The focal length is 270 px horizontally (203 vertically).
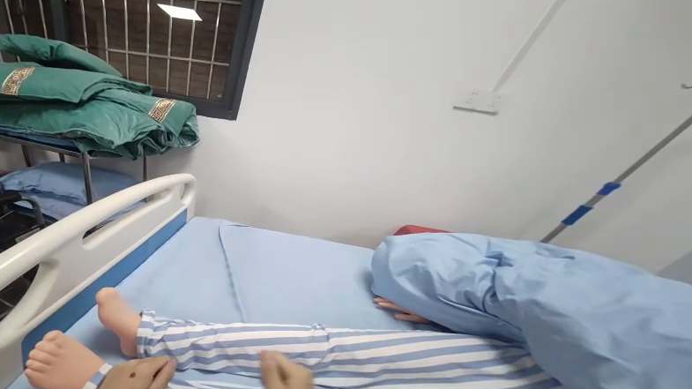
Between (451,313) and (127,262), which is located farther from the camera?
(451,313)

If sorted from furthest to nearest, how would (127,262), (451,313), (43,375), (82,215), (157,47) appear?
(157,47), (451,313), (127,262), (82,215), (43,375)

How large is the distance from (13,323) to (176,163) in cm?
128.4

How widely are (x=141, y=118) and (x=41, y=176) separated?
724 millimetres

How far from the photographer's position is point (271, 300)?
63.4 cm

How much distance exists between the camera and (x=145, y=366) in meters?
0.248

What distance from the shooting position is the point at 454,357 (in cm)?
57.1

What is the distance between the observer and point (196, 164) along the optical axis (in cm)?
129.1

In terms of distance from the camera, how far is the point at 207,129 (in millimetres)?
1272

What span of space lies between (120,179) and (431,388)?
1530mm

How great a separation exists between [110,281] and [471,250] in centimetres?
83.9

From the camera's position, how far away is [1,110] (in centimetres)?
67.5

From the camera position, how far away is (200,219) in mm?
934

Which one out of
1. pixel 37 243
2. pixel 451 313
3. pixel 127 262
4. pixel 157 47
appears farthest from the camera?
pixel 157 47

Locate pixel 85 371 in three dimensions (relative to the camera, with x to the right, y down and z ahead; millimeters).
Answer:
(-316, 299, 220)

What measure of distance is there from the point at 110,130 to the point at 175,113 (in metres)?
0.338

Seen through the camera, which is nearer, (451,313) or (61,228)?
(61,228)

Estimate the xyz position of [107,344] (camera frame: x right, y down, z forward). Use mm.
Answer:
(-415, 363, 343)

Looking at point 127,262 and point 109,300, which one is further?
point 127,262

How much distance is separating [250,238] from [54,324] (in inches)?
26.06

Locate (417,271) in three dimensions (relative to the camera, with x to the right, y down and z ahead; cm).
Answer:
(16.0, 24.5, 73.9)

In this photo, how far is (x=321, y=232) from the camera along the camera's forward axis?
4.081 ft

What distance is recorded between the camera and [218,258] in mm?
723
